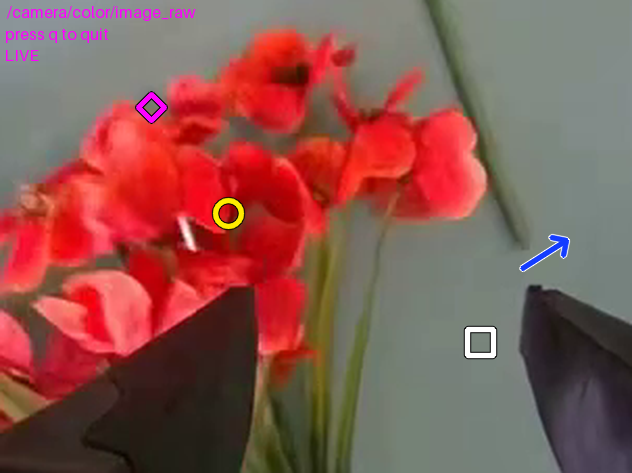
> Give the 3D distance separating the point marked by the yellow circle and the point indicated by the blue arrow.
14.4 centimetres.
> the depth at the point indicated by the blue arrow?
22.8 centimetres.
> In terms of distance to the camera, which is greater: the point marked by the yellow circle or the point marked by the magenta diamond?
The point marked by the magenta diamond.
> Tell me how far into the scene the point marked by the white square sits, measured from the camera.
21.7 centimetres.
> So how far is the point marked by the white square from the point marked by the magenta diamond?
12.6 centimetres.
